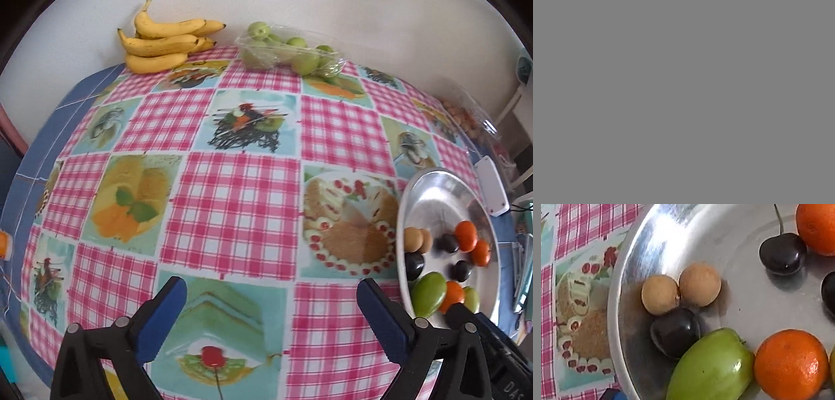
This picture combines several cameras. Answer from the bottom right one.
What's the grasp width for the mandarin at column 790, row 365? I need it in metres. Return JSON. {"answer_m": 0.037}
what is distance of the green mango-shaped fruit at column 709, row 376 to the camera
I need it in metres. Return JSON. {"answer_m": 0.152}
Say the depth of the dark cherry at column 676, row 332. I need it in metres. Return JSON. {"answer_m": 0.177}
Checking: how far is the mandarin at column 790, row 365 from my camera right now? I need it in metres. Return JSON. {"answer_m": 0.143}
